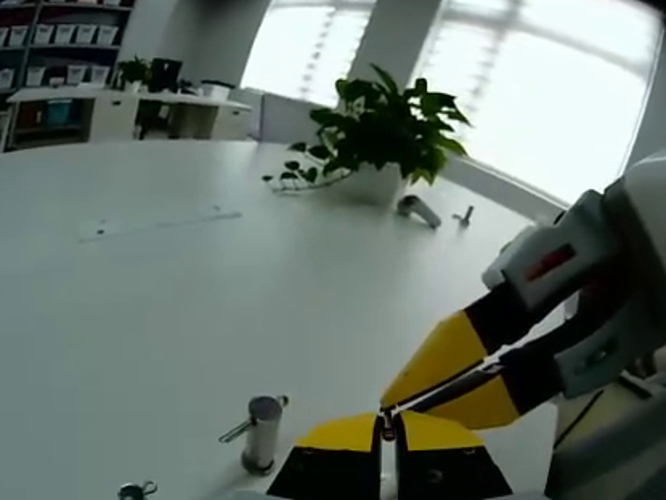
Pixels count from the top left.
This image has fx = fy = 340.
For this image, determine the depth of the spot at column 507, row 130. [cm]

208.4 cm.

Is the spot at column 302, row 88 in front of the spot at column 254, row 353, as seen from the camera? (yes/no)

No.

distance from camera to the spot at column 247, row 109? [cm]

305.5 cm.

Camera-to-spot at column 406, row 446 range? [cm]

8.1 cm.

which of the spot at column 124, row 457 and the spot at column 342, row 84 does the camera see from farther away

The spot at column 342, row 84.

